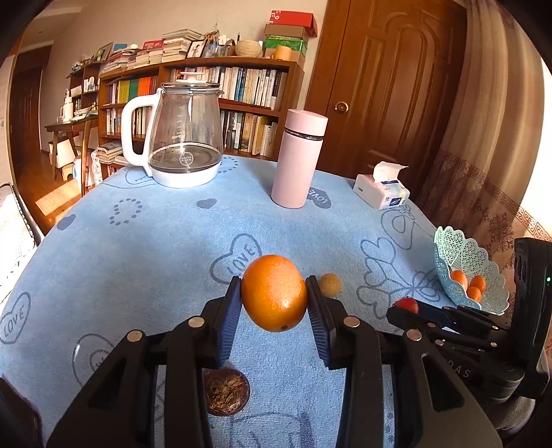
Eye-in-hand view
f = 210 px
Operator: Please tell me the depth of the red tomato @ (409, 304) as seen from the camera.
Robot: 16.2 cm
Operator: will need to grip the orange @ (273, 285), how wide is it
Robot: 3.5 cm
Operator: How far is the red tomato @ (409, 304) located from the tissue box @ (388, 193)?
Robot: 31.8 cm
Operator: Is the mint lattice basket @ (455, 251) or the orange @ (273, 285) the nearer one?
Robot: The orange
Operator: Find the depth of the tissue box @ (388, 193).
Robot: 41.6 cm
